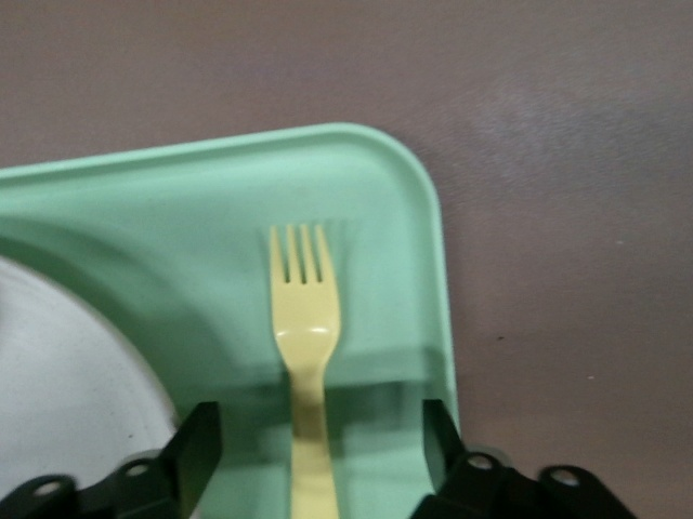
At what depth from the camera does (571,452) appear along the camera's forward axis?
173 mm

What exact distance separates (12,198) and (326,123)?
4.63 inches

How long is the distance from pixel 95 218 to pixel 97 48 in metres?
0.060

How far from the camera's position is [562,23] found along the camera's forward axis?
0.145 meters

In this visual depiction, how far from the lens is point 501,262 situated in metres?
0.160

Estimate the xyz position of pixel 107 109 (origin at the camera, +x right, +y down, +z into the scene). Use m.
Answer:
(-0.087, -0.055, 0.150)

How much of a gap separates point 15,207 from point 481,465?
178mm

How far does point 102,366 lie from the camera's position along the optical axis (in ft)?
0.523

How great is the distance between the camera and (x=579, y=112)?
0.150 meters

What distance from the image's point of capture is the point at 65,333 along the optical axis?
158 mm

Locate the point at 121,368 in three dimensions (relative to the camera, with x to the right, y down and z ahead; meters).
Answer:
(-0.087, 0.041, 0.159)

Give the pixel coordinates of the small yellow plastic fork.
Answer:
[302, 324]

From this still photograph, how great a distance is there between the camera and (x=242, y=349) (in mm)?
162

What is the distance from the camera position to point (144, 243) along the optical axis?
0.508ft

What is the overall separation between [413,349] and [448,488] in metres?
0.069
